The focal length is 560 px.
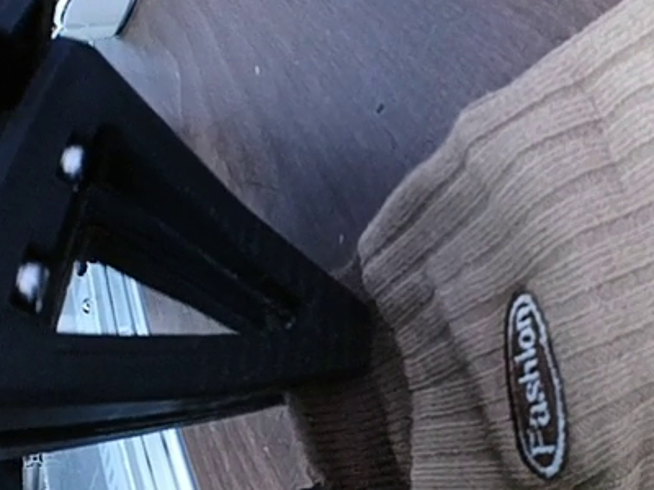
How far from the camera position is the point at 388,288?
0.348 ft

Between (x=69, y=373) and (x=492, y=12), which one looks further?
(x=492, y=12)

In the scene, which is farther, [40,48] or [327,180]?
[327,180]

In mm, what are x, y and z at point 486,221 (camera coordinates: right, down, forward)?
(25, -4, 86)

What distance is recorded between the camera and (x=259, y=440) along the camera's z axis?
153 millimetres

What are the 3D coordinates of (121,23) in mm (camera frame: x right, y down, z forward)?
(-135, -145, 328)

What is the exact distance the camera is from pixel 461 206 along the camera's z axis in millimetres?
91

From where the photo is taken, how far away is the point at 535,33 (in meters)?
0.082

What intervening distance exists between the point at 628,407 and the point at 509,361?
2.1 centimetres

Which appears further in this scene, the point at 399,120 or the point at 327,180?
the point at 327,180

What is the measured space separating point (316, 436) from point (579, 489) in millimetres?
60

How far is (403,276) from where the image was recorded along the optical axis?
10.2 centimetres

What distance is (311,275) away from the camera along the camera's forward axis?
10.6 cm

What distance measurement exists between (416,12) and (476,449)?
8.4 centimetres

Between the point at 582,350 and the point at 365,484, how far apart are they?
0.056m

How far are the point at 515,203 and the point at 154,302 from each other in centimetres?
19.2

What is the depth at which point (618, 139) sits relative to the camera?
0.223ft

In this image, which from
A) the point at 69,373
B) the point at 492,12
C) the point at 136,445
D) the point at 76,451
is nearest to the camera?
the point at 69,373

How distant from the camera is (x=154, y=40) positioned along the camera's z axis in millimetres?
267

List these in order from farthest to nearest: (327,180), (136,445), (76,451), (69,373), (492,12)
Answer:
(76,451) → (136,445) → (327,180) → (492,12) → (69,373)

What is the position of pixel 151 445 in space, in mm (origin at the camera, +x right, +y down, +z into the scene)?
(-80, 92, 235)

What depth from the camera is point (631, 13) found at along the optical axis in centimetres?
6.5

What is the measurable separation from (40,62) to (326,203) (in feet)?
0.235
